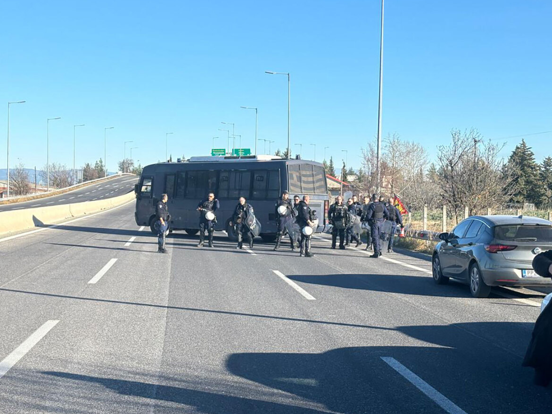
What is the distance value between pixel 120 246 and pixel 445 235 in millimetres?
11821

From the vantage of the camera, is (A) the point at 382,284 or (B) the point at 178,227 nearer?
(A) the point at 382,284

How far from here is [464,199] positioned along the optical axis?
29199mm

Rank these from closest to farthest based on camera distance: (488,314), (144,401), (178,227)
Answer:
(144,401) < (488,314) < (178,227)

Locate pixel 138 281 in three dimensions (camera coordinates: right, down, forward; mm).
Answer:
(-2603, 1422, 12393)

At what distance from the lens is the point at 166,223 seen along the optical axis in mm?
19116

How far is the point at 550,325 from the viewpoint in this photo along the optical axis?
15.2 ft

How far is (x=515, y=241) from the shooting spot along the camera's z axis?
35.4 ft

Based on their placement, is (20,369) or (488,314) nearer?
(20,369)

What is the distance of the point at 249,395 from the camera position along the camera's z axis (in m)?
5.37

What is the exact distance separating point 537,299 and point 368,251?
10.6m

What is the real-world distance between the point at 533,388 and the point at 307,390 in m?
1.98

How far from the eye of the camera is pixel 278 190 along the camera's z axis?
80.2 feet

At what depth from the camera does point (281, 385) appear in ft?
18.6

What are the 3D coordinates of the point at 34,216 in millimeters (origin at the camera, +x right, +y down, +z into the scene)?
(-11937, 490, 32154)

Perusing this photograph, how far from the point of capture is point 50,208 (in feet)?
120

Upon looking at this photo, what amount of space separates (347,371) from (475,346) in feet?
6.53

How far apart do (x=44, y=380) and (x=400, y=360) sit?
3.41 metres

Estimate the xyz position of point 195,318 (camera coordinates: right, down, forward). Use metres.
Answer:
(-1.08, 1.48, 8.73)

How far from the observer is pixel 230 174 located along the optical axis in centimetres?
2592

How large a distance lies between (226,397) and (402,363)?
6.81 feet

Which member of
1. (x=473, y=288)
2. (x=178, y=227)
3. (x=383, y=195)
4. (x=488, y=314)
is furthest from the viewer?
(x=383, y=195)

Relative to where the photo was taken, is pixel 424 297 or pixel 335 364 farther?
pixel 424 297
